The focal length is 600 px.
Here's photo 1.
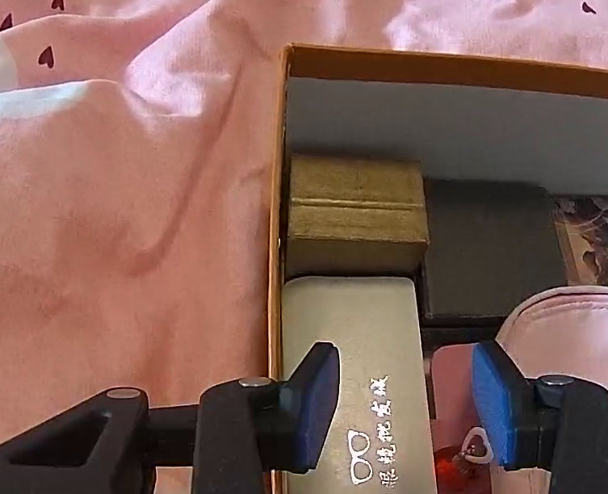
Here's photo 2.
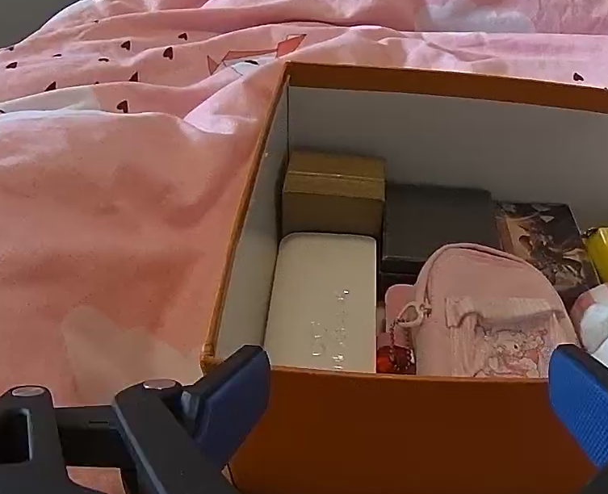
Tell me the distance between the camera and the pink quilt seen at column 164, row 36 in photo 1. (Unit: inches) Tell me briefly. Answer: 12.9 inches.
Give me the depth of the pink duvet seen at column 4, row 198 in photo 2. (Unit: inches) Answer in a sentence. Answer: I'd estimate 10.5 inches.
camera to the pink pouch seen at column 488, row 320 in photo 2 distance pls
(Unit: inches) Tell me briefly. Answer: Somewhere near 10.5 inches.
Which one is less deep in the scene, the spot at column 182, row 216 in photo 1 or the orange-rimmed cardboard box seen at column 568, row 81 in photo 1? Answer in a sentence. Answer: It looks like the orange-rimmed cardboard box seen at column 568, row 81 in photo 1 is nearer.
